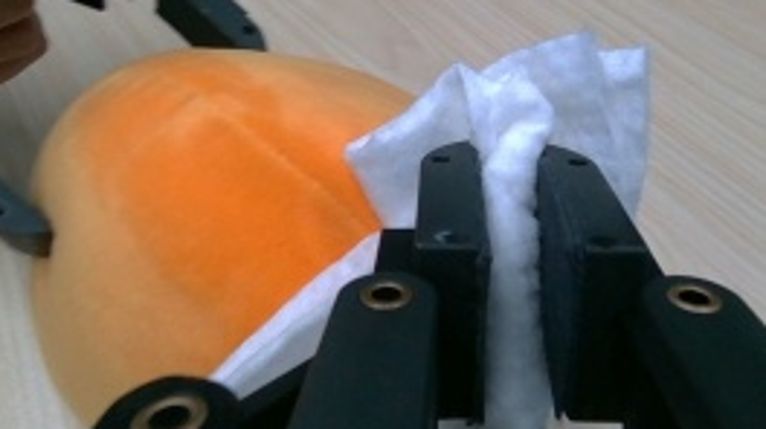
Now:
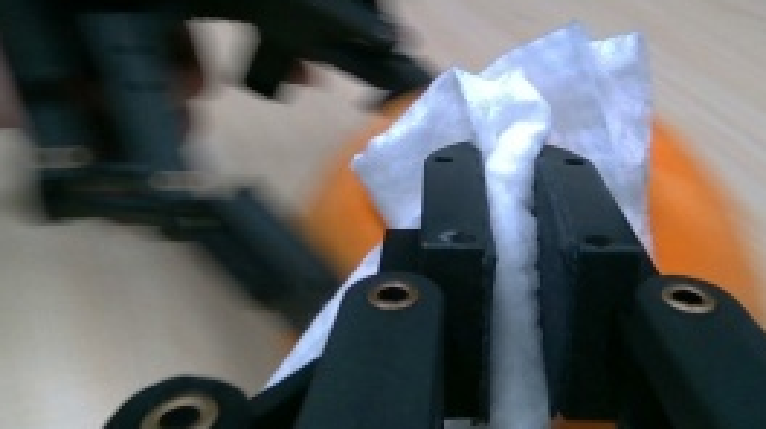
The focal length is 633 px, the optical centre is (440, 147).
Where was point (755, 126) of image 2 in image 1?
[646, 17]
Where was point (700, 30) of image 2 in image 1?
out of view
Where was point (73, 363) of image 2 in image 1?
out of view
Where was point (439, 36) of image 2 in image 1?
out of view
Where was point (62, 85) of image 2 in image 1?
out of view
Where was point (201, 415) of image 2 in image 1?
on the gripper
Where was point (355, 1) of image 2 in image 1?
moved
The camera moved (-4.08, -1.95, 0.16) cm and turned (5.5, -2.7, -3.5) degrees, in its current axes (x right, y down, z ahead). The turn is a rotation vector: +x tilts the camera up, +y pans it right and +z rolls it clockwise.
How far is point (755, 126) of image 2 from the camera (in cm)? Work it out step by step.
In image 1: (646, 17)
Lens distortion: small
Corrected for the turn = (646, 17) rotated by (-5.5, 2.7, 3.5) degrees = (682, 91)
Parallax in x = 682 - 755 = -73 px
Pixels from centre = 682 - 440 = 242 px
Depth = (focal length * move right - pixels from centre * move ahead) / parallax = (633 * (-4.08) - 242 * 0.16) / (-73) = (-2582.64 - 38.72) / (-73) = -2621.36 / (-73) = 35.9 cm
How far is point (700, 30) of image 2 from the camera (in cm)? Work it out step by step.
In image 1: out of view, so can't triangulate
Estimated depth ≈ 44.2 cm
